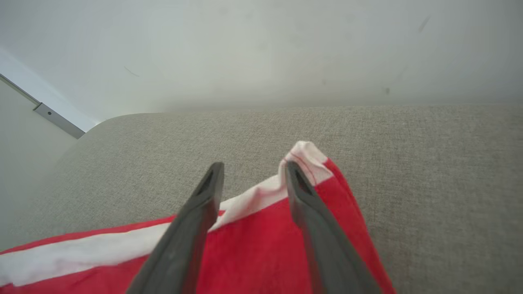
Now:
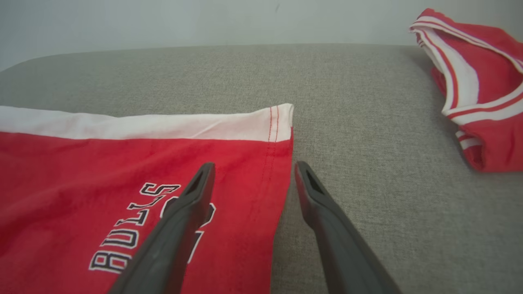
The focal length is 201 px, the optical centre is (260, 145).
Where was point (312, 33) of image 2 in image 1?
[432, 94]
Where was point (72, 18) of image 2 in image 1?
[108, 80]
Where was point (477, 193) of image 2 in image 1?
out of view
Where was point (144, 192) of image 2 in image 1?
out of view
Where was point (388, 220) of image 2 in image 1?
out of view
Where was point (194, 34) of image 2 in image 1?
[240, 96]
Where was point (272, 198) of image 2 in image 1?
out of view
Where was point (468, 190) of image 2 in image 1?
out of view
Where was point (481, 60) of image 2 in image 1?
out of view
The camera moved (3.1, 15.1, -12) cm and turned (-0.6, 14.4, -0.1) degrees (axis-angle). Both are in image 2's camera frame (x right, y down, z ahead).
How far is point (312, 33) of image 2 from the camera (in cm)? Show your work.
Same point in image 1: (432, 94)
Lens distortion: small
Without the rotation = (432, 94) rotated by (0.6, -14.4, 0.1) degrees = (359, 100)
Disparity in y = 100 - 33 = 67 px
Pixels from centre = 100 - 145 = -45 px
Depth = (focal length * move down - pixels from centre * move ahead) / disparity = (201 * 15.1 - (-45) * (-12)) / 67 = (3035.1 - 540) / 67 = 2495.1 / 67 = 37.2 cm
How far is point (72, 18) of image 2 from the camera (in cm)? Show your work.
Same point in image 1: (108, 80)
Lens distortion: too large to triangulate
Depth by eye: about 41.9 cm
